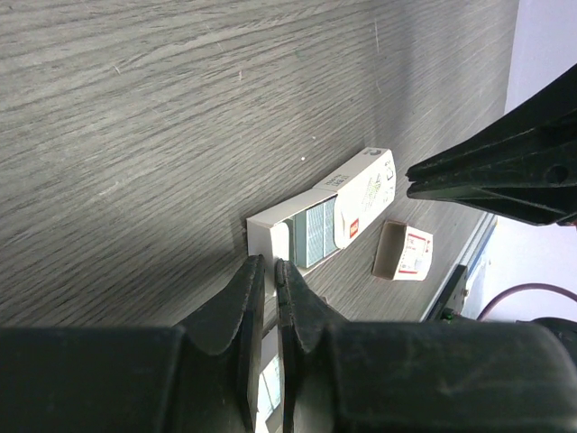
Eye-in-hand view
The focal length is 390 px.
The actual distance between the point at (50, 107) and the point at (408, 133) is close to 0.227m.
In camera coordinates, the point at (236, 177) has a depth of 0.141m.
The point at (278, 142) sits 0.156m from the camera.
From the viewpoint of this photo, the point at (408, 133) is 0.267m away.
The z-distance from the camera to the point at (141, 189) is 0.110m.
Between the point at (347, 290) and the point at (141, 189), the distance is 0.157m.
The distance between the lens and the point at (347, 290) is 0.236m.
